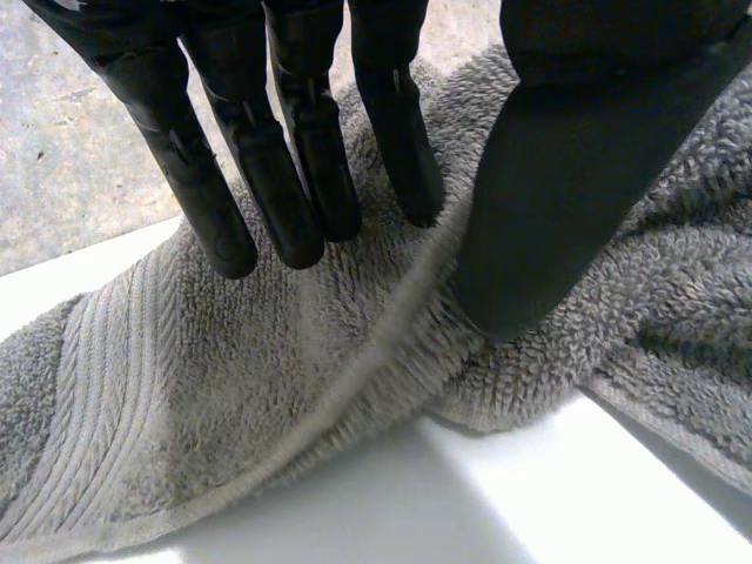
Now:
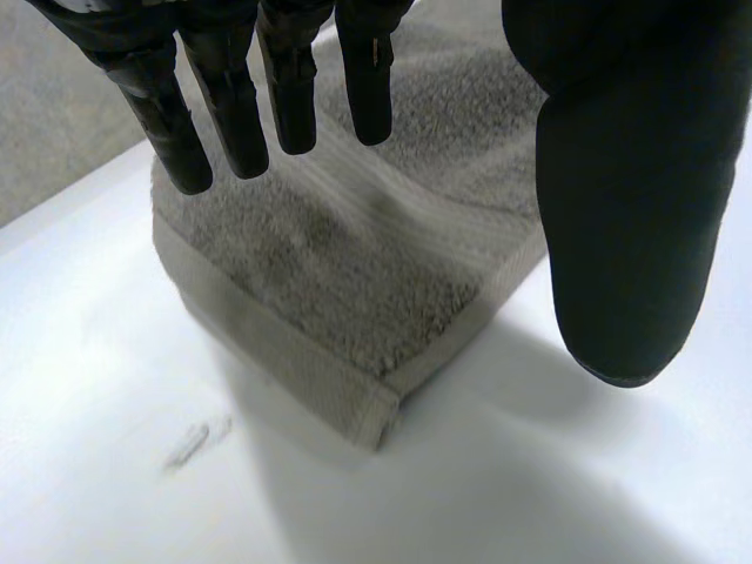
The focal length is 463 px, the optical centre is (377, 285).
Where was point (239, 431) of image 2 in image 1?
out of view
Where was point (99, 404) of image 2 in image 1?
out of view
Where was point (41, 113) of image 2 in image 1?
out of view
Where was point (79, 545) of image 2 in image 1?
out of view
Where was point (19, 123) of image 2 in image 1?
out of view
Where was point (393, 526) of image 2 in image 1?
out of view
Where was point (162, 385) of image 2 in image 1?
out of view
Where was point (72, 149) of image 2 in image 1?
out of view
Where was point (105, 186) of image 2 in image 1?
out of view
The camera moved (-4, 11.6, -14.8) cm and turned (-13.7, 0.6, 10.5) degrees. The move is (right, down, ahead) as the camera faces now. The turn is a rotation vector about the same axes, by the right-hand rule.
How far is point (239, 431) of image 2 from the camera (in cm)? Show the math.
Match in image 1: out of view, so can't triangulate
Estimated depth ≈ 15.5 cm
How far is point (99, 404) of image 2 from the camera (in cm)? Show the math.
Match in image 1: out of view, so can't triangulate
Estimated depth ≈ 19.6 cm
